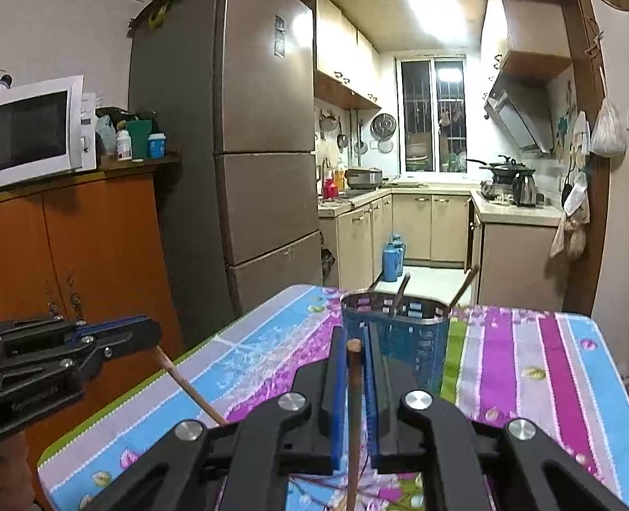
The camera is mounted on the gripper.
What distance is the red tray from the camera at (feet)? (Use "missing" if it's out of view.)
missing

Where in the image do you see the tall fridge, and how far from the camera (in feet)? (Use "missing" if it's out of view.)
<246, 142>, 3.4 feet

